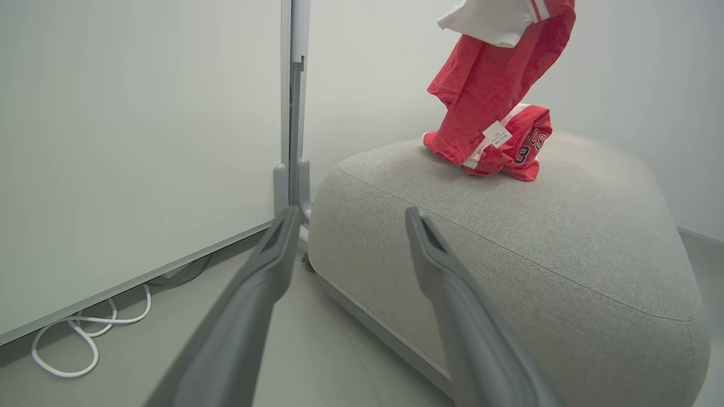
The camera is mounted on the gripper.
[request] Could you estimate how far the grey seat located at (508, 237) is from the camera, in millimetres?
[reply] 335 millimetres
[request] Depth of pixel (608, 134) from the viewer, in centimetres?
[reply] 107.4 centimetres
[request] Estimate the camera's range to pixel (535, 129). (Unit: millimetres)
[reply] 427 millimetres
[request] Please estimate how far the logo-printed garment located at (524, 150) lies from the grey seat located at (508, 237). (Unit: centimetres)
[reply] 17.3 centimetres
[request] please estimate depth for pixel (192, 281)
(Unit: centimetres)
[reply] 65.0 centimetres
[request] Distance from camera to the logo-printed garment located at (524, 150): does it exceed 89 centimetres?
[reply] No
